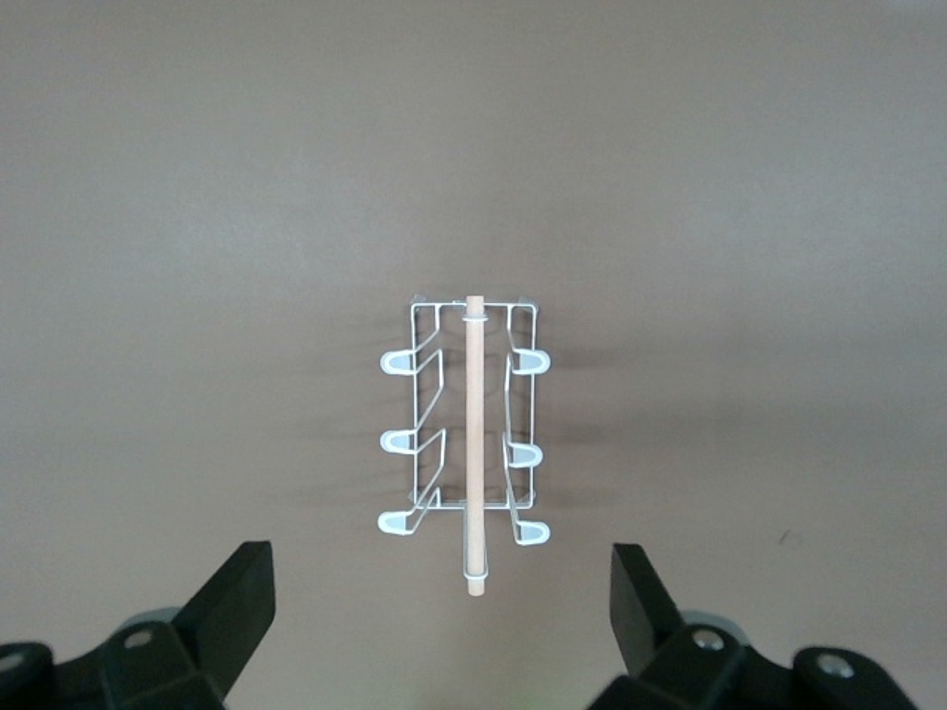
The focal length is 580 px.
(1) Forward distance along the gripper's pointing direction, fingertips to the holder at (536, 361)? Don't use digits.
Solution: Fourteen inches.
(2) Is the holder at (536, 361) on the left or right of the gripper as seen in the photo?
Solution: Right.
